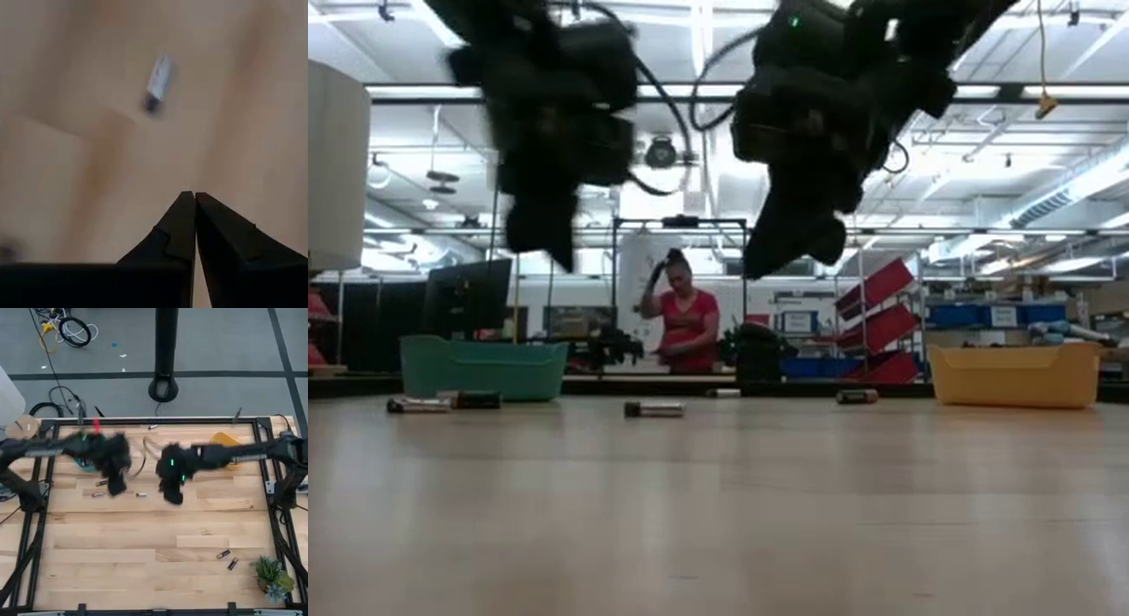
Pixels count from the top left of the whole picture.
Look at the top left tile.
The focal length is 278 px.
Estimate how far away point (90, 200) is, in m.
0.197
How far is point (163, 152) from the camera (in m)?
0.212
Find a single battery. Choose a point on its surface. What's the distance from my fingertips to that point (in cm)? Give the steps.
Where the fingertips would meet: at (194, 204), depth ~ 11.0 cm
Single battery: at (160, 82), depth ~ 20.7 cm
Forward = object depth - fingertip depth = 20.7 - 11.0 = 9.7 cm
Right of the fingertips ~ -1.6 cm
Down from the fingertips ~ -7.4 cm
Straight-line distance = sqrt(forward**2 + right**2 + down**2) = sqrt(9.7**2 + (-1.6)**2 + (-7.4)**2) = 12.3 cm
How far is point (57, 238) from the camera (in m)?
0.190
